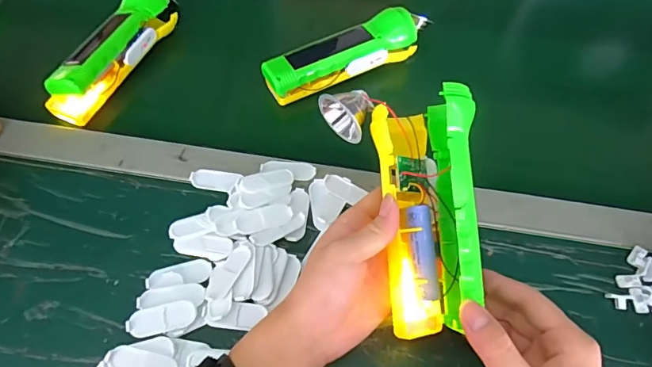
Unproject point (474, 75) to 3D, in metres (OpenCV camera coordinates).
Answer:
(0.344, -0.249, 1.042)

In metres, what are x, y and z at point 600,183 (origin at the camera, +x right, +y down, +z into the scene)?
(0.641, 0.000, 1.055)

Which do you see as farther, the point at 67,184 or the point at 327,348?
the point at 67,184

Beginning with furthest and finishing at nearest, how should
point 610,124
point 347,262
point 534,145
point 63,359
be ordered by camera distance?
point 534,145
point 610,124
point 63,359
point 347,262

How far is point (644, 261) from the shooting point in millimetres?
383

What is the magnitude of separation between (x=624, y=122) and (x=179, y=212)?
39.03 inches

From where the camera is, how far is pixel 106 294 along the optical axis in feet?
1.160

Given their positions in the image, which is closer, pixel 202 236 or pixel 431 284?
pixel 431 284

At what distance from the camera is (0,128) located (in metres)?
0.423

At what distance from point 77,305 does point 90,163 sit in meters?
0.134

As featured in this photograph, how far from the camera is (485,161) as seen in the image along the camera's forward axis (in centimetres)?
115.3

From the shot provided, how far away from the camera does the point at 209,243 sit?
373 mm

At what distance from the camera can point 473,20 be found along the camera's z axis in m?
0.966

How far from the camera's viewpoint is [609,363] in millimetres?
350

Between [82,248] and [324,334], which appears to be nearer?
[324,334]

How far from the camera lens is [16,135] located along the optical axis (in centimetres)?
42.2

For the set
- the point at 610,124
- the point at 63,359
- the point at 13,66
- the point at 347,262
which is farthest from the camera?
the point at 610,124

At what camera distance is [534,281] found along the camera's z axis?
0.378m

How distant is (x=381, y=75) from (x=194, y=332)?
34.2 centimetres

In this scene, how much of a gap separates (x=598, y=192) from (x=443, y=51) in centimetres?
49.5

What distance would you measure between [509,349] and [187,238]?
0.835ft

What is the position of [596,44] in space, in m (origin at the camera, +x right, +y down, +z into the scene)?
(0.558, -0.287, 0.932)

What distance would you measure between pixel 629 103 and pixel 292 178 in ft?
2.917
